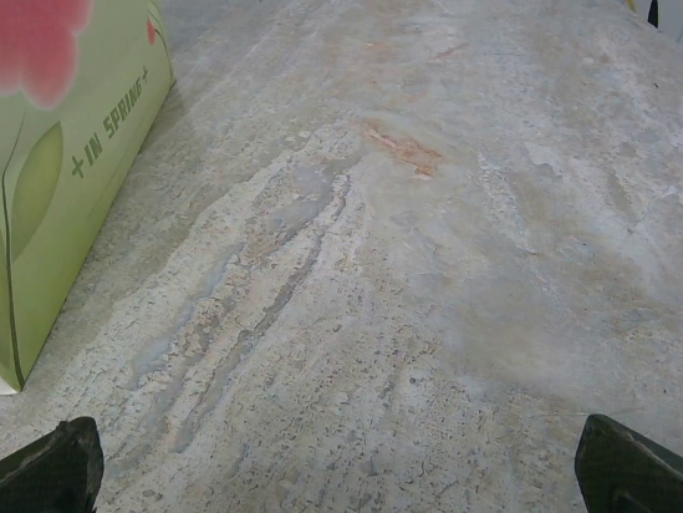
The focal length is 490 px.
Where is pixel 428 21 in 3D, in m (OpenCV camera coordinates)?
(0.059, -0.159, 0.333)

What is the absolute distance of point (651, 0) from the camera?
40.8 cm

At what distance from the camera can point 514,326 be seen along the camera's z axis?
158mm

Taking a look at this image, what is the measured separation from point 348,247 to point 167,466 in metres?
0.097

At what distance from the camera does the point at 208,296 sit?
17.1 centimetres

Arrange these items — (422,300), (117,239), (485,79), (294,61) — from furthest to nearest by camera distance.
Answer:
(294,61), (485,79), (117,239), (422,300)

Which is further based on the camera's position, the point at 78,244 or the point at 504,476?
the point at 78,244

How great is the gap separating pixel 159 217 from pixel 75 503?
0.136 m

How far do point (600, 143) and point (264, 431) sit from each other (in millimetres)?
195

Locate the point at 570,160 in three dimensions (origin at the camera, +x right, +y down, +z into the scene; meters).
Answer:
(0.102, -0.043, 0.219)

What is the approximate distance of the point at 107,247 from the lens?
191 mm

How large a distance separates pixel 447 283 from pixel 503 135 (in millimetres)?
100

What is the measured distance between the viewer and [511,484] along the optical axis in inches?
4.88

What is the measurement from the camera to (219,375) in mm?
149

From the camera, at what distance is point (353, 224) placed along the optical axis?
0.195 meters

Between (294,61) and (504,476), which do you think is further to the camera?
(294,61)

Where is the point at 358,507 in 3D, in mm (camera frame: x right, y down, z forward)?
(4, 63, 121)

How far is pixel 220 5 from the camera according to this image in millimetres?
377

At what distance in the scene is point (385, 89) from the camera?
0.887 feet

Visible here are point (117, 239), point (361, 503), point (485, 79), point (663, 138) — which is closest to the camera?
point (361, 503)

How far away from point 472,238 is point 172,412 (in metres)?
0.121

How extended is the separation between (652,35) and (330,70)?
0.200 m

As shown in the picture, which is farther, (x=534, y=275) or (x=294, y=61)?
(x=294, y=61)
